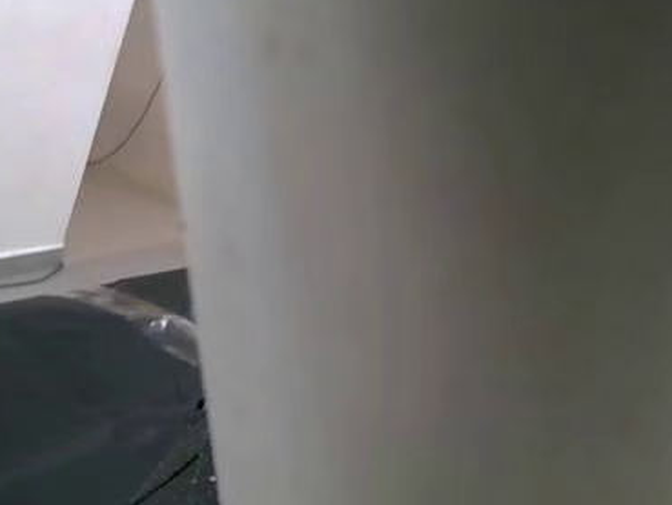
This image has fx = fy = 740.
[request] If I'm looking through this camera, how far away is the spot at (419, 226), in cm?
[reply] Somewhere near 4.3 cm.
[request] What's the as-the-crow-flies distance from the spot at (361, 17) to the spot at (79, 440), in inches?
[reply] That's roughly 17.5 in.
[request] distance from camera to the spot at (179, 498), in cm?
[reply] It's about 7.5 cm away.
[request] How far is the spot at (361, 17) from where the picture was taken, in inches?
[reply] Somewhere near 1.6 in.
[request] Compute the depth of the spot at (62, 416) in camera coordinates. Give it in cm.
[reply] I'd say 45.6 cm.
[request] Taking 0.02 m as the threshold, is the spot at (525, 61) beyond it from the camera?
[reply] Yes
